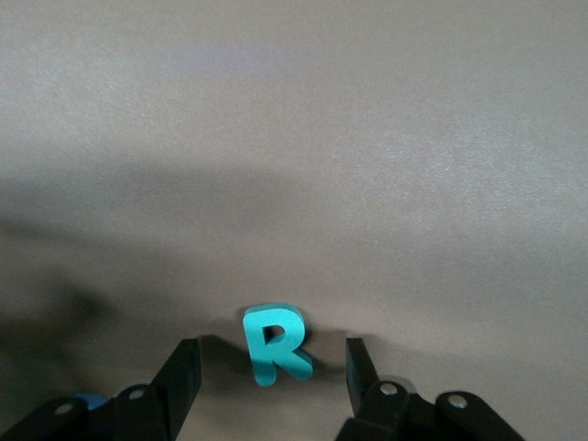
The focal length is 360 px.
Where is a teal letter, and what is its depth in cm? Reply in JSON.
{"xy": [280, 351], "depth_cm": 15.3}
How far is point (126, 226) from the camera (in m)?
0.154
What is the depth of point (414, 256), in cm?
15.5
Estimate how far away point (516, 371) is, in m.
0.160
